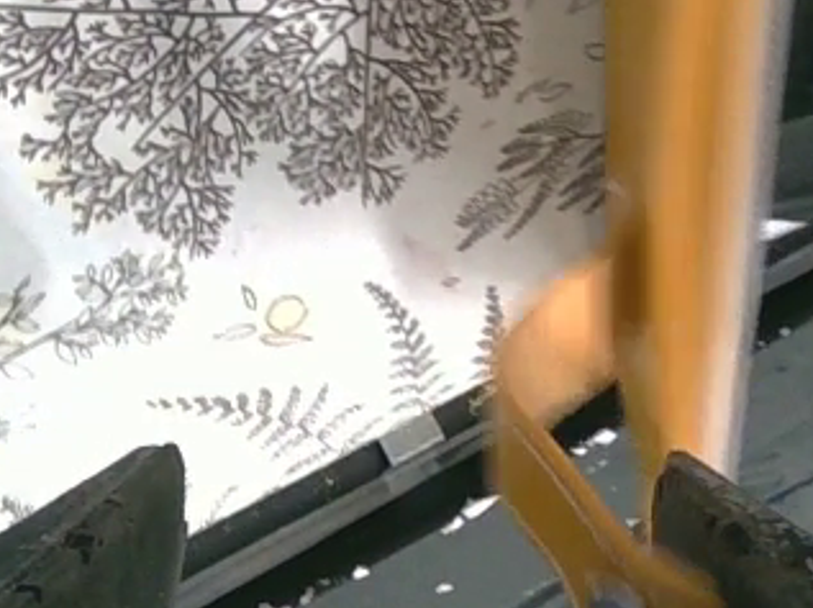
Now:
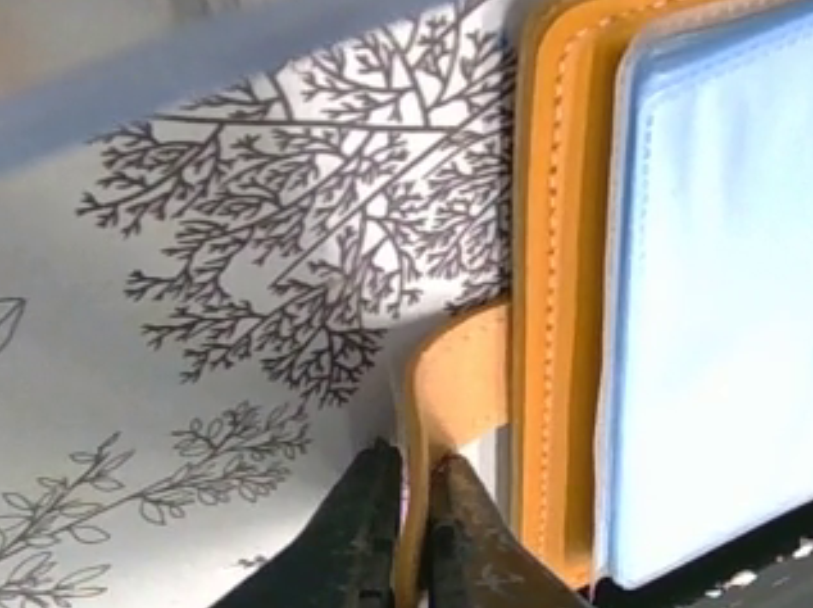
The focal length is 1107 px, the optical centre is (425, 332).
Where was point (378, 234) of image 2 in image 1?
[212, 103]
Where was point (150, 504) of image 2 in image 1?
[63, 344]
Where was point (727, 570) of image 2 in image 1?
[589, 428]
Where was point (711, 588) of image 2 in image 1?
[577, 446]
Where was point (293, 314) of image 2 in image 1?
[155, 172]
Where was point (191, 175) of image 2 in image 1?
[58, 54]
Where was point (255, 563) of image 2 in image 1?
[158, 404]
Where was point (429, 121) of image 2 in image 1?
[237, 8]
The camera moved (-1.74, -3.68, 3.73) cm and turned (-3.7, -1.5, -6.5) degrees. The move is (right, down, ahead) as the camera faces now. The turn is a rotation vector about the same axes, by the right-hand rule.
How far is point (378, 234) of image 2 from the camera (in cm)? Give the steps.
Match in image 1: (212, 103)
Lens distortion: small
Corrected for the turn = (212, 103) rotated by (3.7, 1.5, 6.5) degrees = (270, 7)
Disparity in y = 7 - 234 = -227 px
Pixels from centre = 7 - 332 = -325 px
Depth = (focal length * move down - pixels from centre * move ahead) / disparity = (1107 * (-3.68) - (-325) * 3.73) / (-227) = (-4073.76 - (-1212.25)) / (-227) = -2861.51 / (-227) = 12.6 cm
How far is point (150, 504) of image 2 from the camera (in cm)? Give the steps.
Match in image 1: (63, 344)
Lens distortion: small
Corrected for the turn = (63, 344) rotated by (3.7, 1.5, 6.5) degrees = (99, 234)
Disparity in y = 234 - 504 = -270 px
Pixels from centre = 234 - 332 = -98 px
Depth = (focal length * move down - pixels from centre * move ahead) / disparity = (1107 * (-3.68) - (-98) * 3.73) / (-270) = (-4073.76 - (-365.54)) / (-270) = -3708.22 / (-270) = 13.7 cm
